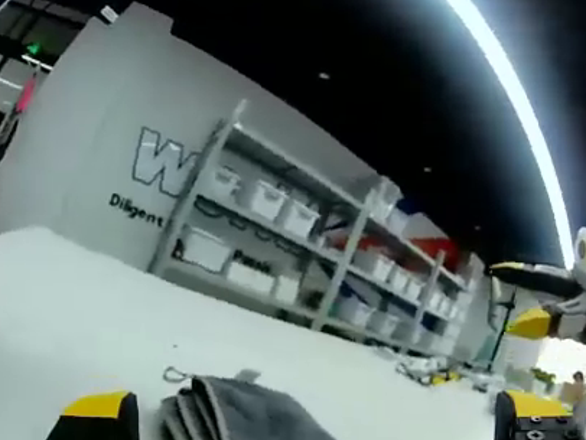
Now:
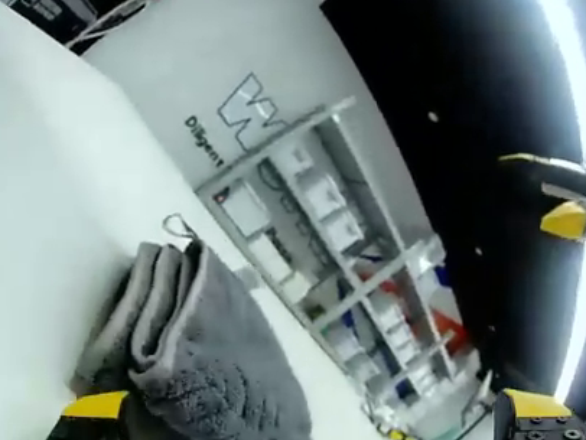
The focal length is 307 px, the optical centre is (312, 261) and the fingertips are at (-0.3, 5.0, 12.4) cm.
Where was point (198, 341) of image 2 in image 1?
out of view
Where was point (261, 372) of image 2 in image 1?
out of view
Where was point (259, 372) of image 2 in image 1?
out of view
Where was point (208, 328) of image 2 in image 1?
out of view
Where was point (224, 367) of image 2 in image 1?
out of view
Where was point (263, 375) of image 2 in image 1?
out of view
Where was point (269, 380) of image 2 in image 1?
out of view
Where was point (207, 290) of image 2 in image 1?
[229, 423]
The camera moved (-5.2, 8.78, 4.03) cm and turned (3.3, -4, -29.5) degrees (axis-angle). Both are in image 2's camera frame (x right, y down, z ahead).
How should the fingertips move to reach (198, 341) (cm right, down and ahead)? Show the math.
Match in image 1: out of view, so can't triangulate
Depth ~ 15.1 cm
Right of the camera ~ -6.0 cm
Down from the camera ~ 4.3 cm
From the fingertips = (right, down, depth) - fingertips = (-6.0, 4.3, 15.1) - (-0.3, 5.0, 12.4) = (-5.7, -0.7, 2.7) cm
Between the fingers? no
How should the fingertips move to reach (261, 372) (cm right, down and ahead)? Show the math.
Match in image 1: out of view, so can't triangulate
Depth ~ 18.6 cm
Right of the camera ~ -3.2 cm
Down from the camera ~ 7.2 cm
From the fingertips = (right, down, depth) - fingertips = (-3.2, 7.2, 18.6) - (-0.3, 5.0, 12.4) = (-2.9, 2.2, 6.2) cm
Between the fingers? no
